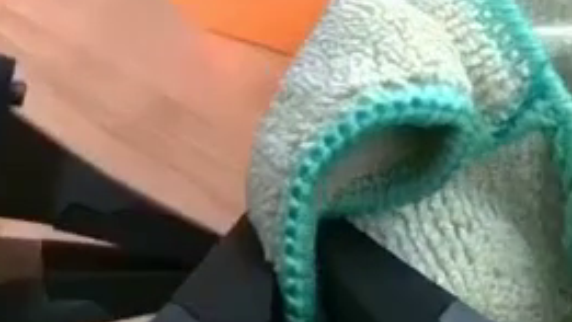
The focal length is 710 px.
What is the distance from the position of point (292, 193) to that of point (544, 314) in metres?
0.051

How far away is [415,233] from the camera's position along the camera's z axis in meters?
0.111

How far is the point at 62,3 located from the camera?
331 mm

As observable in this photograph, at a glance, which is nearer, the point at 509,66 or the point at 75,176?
the point at 509,66

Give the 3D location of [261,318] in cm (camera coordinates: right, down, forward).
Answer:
(-0.3, 1.6, 7.2)

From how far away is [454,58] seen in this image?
0.103 metres

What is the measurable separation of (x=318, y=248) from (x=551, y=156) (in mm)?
43

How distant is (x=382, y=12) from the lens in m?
0.105

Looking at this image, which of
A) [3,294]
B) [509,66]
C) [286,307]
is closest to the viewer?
[286,307]

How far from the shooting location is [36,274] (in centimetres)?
15.2

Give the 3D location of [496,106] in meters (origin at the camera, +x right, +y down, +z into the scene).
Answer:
(0.029, -0.008, 0.103)

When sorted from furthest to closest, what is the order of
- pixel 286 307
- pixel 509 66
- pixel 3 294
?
pixel 3 294 → pixel 509 66 → pixel 286 307

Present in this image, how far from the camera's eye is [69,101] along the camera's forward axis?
0.939 feet

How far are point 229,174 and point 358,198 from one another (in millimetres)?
133

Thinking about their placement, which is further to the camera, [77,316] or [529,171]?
[77,316]

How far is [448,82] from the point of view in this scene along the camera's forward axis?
0.318 feet

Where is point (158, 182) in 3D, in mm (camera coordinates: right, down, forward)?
(-44, 7, 241)

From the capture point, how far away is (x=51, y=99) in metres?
0.292

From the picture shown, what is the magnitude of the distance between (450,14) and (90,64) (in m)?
0.215

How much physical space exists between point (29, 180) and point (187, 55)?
0.133 meters

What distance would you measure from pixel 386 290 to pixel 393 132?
2.8 cm

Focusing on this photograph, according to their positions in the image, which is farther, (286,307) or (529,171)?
(529,171)

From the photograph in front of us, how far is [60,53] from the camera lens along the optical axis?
0.307 m
